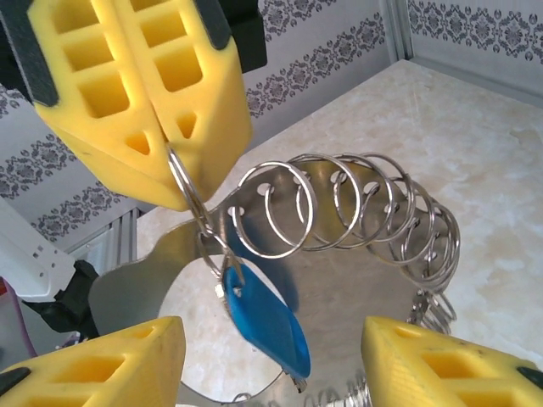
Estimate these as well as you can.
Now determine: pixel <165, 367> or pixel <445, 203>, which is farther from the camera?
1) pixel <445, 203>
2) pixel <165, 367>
1
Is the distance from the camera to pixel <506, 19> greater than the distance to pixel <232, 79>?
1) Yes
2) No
1
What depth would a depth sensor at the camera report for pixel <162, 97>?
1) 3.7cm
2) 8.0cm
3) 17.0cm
2
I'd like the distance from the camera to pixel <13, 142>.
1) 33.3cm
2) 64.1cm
2
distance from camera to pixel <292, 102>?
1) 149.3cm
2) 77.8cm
2
